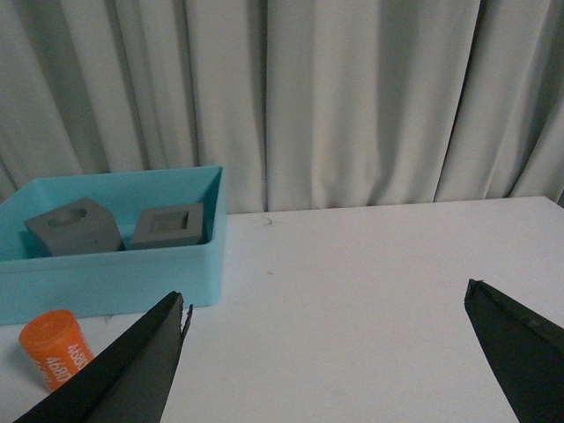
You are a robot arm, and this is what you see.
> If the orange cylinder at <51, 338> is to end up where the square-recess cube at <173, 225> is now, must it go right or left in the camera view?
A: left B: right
B
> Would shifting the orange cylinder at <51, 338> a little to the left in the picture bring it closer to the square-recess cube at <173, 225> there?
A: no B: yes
A
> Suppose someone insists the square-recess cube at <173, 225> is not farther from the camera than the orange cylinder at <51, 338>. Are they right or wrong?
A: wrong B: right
A
